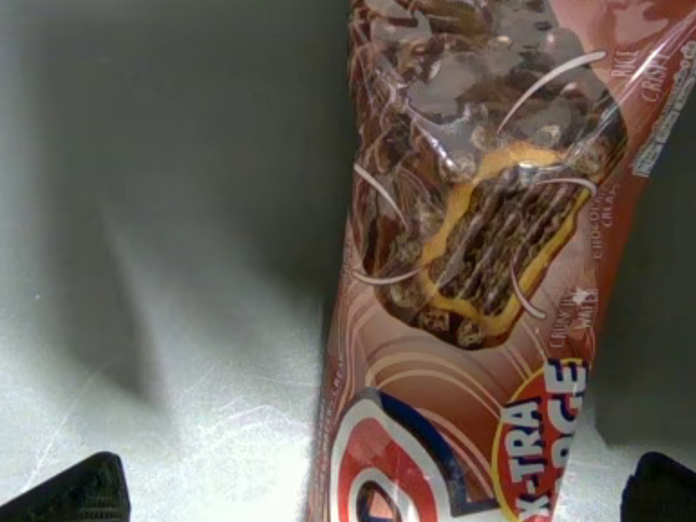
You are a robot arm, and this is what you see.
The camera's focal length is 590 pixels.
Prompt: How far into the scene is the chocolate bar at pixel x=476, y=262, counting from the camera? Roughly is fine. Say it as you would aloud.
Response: eight centimetres

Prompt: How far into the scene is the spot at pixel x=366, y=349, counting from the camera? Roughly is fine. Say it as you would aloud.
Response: eight centimetres

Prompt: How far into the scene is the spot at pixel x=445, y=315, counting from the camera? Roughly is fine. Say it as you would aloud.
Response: eight centimetres

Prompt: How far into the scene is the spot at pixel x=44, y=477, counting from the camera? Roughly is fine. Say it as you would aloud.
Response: twelve centimetres

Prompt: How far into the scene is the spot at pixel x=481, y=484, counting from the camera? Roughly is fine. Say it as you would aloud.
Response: eight centimetres

